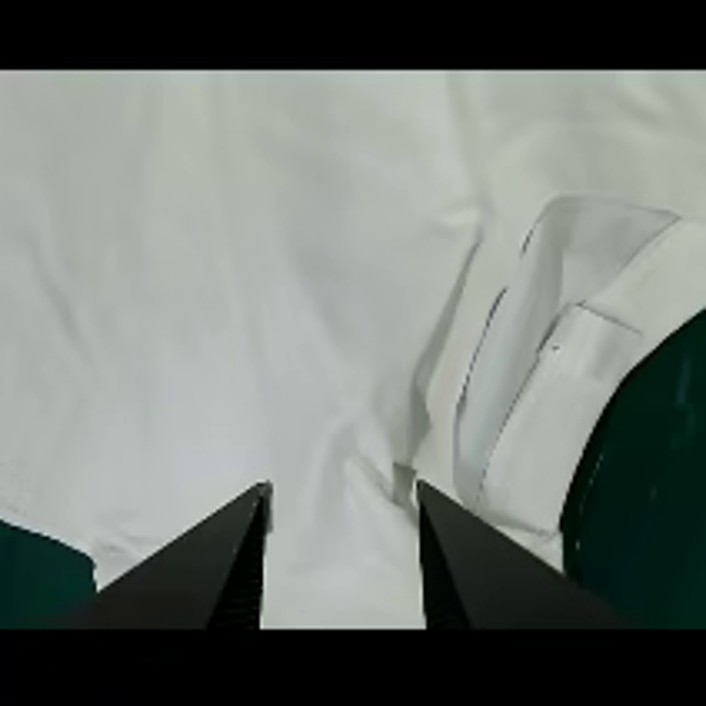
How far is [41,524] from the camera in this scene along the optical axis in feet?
1.37

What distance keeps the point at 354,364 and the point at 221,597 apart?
238 millimetres

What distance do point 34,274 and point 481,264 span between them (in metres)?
0.23

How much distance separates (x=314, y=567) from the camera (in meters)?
0.38

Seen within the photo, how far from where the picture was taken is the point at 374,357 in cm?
35.1

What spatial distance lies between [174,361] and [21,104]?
0.484 ft

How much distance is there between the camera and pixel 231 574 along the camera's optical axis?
12.4 centimetres

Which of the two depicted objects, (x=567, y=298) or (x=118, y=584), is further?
(x=567, y=298)

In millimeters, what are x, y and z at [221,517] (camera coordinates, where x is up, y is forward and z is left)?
(-32, 143, 25)

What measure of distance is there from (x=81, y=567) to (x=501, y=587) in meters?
0.36

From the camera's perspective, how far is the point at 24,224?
1.273 ft

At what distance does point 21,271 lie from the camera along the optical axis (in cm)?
39.3

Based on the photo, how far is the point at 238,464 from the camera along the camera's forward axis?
37.6 centimetres

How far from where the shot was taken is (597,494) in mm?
333

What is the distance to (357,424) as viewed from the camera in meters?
0.36

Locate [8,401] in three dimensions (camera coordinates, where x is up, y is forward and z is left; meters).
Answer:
(-0.026, 0.407, 0.189)

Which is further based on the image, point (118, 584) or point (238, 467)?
point (238, 467)

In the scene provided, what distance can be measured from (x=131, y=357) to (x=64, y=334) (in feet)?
0.13

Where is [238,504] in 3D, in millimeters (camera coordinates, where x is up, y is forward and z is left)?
(-31, 152, 23)

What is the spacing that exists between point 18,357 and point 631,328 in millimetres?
305
